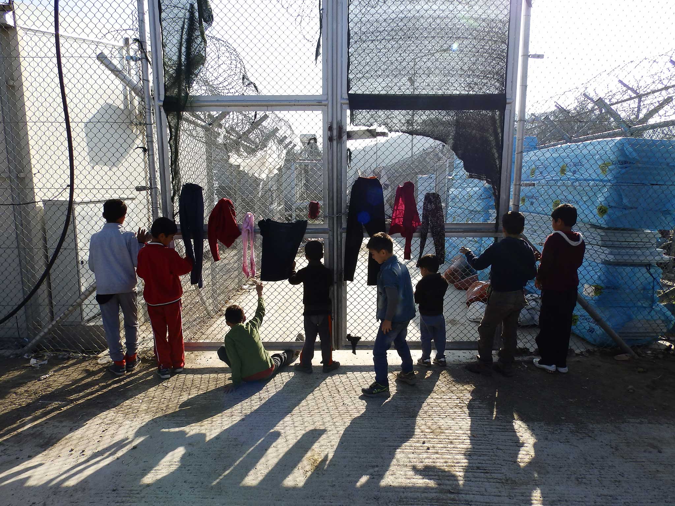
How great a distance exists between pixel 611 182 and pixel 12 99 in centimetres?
652

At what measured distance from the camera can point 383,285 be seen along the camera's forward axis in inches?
131

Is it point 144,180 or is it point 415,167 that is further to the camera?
point 144,180

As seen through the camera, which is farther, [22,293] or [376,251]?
[22,293]

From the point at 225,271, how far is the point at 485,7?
4961 millimetres

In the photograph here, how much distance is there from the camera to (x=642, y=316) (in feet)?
14.7

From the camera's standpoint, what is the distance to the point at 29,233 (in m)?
4.39

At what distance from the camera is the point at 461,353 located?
431cm

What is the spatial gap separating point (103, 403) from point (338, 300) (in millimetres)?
2263

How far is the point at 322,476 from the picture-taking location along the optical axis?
2516mm

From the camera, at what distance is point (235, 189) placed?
4.63 meters

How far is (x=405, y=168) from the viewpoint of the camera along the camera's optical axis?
404 centimetres

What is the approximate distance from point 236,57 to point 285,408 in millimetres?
3284

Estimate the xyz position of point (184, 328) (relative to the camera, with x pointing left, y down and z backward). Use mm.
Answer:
(1726, 859, -4520)

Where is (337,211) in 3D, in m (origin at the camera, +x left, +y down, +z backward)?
(0.00, -0.41, -3.97)

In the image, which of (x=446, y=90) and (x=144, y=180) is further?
(x=144, y=180)

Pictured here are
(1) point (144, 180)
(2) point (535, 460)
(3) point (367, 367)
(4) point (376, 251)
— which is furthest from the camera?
(1) point (144, 180)

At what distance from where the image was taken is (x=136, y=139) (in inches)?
208

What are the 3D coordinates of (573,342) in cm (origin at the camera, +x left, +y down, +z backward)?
(-274, 104, -464)

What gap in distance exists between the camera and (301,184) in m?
4.58

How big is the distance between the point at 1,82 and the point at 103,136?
1.09 metres

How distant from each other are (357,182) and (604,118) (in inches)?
133

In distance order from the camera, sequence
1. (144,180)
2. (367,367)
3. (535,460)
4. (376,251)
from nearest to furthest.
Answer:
(535,460), (376,251), (367,367), (144,180)
